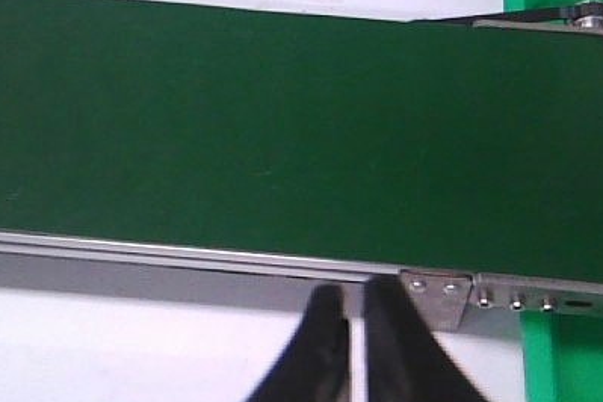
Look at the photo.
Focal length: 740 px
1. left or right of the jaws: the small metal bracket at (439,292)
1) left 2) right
2) right
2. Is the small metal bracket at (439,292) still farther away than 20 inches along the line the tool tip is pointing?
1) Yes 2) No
2) No
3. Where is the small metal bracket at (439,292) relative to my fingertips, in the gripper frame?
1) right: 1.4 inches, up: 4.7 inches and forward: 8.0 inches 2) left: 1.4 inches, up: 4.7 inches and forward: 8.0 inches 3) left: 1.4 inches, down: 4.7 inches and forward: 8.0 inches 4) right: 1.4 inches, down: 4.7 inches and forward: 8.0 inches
4) right: 1.4 inches, down: 4.7 inches and forward: 8.0 inches
